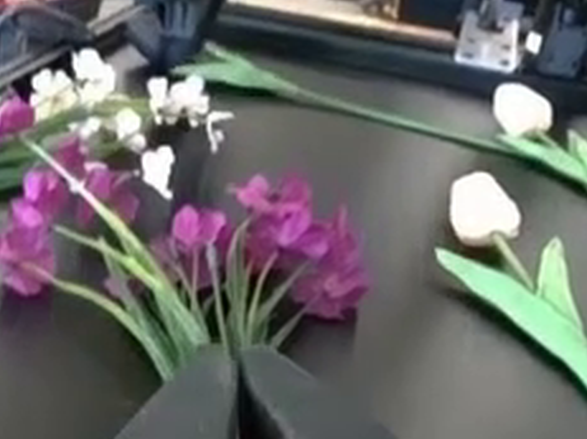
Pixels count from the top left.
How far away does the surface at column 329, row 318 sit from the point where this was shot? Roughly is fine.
38cm.
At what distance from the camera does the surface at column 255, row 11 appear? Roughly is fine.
80cm.
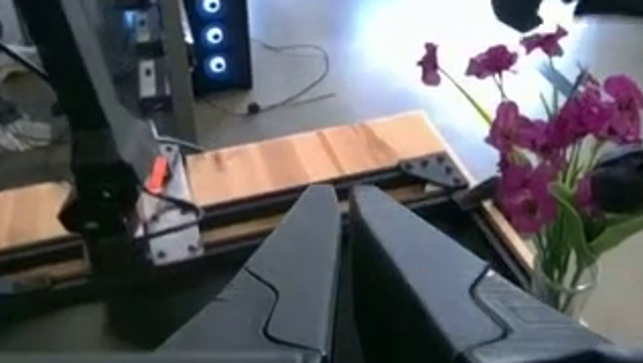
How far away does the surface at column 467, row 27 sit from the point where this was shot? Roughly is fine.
275cm.
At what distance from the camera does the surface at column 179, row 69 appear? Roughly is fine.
167cm.
